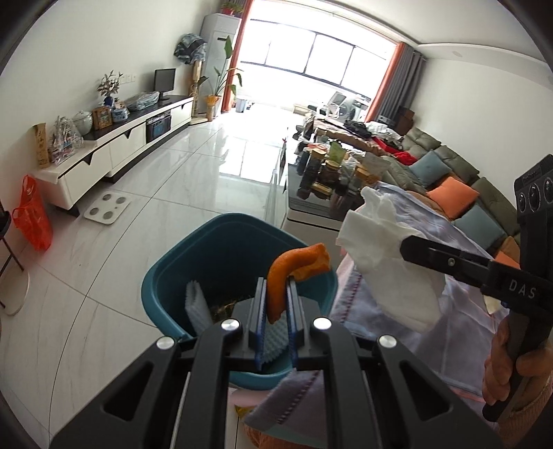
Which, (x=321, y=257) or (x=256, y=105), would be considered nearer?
(x=321, y=257)

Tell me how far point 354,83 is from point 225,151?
3.599 meters

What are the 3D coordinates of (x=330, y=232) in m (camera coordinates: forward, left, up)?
(0.860, -0.219, -0.014)

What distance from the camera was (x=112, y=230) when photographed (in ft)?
3.035

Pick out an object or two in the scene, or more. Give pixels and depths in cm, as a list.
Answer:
- white scale [106, 207]: 101.7 cm
- teal bin [172, 276]: 22.5 cm

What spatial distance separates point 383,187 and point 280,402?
16.34 inches

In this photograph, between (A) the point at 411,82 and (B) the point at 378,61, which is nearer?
(A) the point at 411,82

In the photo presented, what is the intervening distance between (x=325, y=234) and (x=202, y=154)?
4.918 ft

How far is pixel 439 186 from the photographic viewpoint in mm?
1623

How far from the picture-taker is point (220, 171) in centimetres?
165.6

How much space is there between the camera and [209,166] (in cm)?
167.5

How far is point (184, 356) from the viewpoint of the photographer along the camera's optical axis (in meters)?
0.062

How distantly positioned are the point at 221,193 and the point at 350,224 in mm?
1381

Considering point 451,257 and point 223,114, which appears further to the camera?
point 223,114

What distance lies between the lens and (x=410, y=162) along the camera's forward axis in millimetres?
1996

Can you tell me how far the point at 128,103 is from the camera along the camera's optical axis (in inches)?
50.50

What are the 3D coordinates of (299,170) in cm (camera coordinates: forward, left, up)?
(111.9, -11.5, 31.9)

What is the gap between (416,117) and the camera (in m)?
2.500
